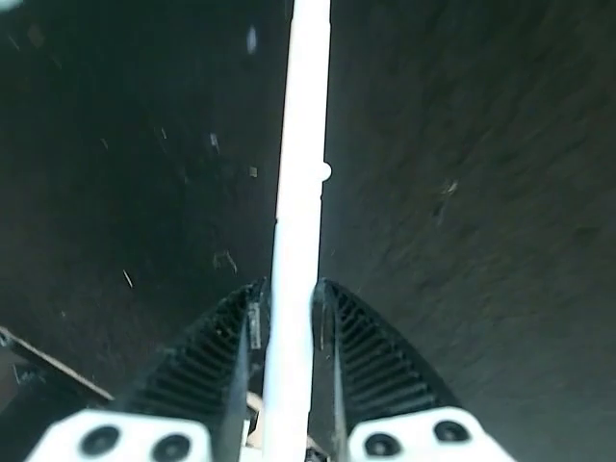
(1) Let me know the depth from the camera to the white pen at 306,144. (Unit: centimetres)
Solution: 14.4 centimetres
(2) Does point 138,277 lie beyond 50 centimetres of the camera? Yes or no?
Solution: no
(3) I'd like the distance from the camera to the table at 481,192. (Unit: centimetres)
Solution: 20.4 centimetres
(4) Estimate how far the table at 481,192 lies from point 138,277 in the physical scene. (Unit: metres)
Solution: 0.177 metres
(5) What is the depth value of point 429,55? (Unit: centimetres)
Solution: 18.4 centimetres
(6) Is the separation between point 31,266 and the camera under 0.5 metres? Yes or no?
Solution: yes
